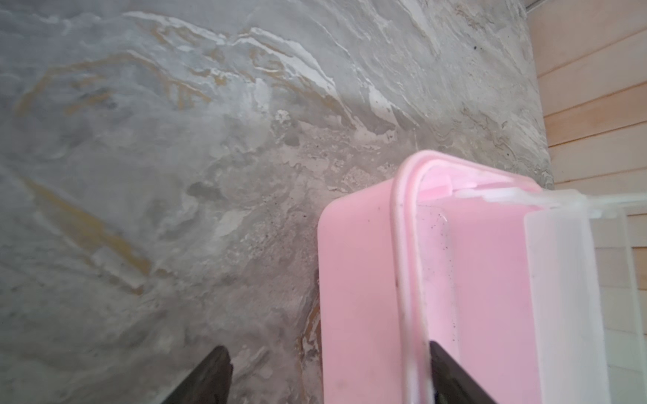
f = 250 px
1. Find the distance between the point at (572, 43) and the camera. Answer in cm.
45.1 cm.
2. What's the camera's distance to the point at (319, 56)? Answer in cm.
16.8 cm.
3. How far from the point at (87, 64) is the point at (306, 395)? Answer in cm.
17.2 cm.
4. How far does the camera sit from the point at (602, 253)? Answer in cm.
43.8 cm.
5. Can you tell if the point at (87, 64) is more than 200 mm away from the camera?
No.
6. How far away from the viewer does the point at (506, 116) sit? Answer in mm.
340 mm.
